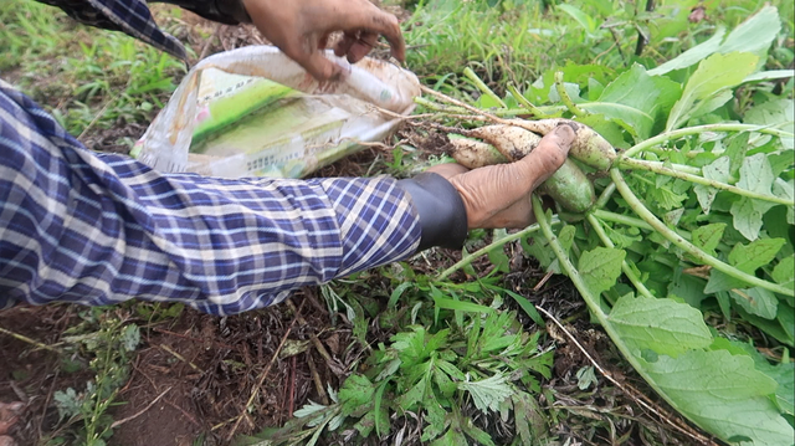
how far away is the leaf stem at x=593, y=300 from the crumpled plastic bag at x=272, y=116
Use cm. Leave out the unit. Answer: 45.8
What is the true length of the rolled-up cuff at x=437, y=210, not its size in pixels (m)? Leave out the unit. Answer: 0.080
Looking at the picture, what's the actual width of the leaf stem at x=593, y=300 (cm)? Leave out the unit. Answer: 1.0
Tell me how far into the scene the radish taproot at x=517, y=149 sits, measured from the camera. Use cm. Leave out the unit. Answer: 59.4
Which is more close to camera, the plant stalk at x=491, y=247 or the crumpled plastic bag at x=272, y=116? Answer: plant stalk
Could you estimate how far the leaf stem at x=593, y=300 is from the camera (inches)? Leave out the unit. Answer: 21.1
